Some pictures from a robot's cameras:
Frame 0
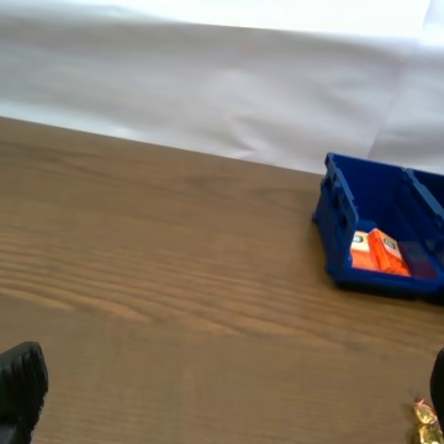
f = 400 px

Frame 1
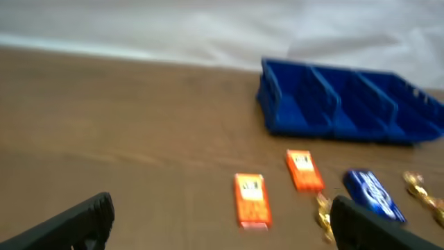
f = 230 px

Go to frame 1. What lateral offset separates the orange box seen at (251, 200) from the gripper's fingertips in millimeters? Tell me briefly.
33 millimetres to the right or so.
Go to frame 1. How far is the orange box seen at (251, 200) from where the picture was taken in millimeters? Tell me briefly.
271 millimetres or so.
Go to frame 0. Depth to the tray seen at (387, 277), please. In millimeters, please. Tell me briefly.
Approximately 380 millimetres.
